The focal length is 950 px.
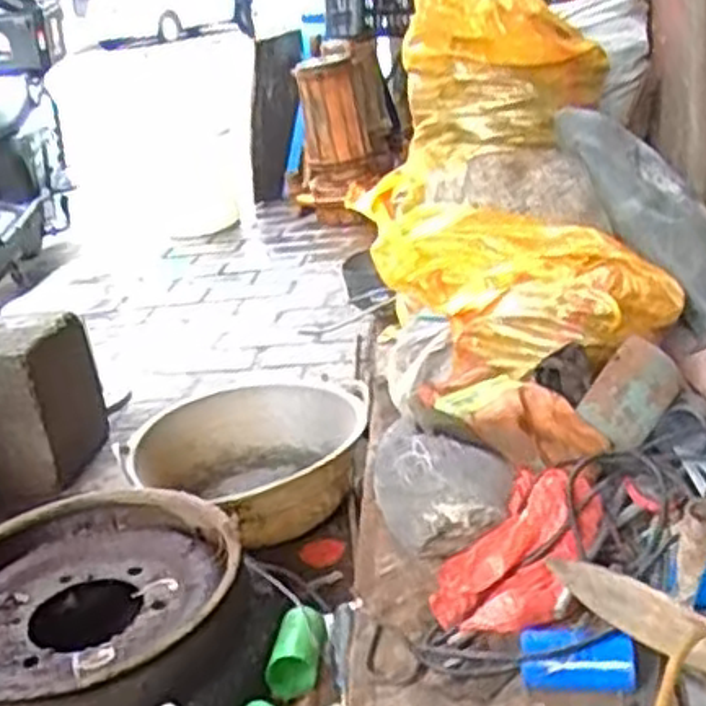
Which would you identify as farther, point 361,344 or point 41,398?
point 361,344

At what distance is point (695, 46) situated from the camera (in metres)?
1.516

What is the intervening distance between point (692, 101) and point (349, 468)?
81.5cm

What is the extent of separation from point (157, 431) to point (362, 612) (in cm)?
77.8

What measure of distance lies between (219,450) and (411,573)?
708 mm

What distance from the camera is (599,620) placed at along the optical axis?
85.5 centimetres

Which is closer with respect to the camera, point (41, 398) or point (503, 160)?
point (503, 160)

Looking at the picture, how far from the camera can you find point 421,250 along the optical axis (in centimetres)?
140.9

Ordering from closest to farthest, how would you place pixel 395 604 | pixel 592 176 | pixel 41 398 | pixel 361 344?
pixel 395 604 → pixel 592 176 → pixel 41 398 → pixel 361 344

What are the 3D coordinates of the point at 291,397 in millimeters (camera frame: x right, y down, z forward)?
(-111, 79, 1715)

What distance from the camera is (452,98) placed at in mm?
1538

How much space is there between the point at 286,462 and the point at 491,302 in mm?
611

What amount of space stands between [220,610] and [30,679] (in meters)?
0.230

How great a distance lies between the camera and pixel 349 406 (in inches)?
64.78

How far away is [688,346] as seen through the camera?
1299mm

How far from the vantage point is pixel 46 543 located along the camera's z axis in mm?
1345

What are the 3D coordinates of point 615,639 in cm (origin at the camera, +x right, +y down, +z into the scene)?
(23.1, 25.2, 83.8)

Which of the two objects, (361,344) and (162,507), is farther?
(361,344)

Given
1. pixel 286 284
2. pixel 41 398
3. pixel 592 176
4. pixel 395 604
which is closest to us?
pixel 395 604

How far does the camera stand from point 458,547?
102.8cm

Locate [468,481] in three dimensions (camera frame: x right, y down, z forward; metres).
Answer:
(0.127, 0.141, 1.040)

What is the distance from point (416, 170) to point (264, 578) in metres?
0.755

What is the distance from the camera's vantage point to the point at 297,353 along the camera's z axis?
2.215m
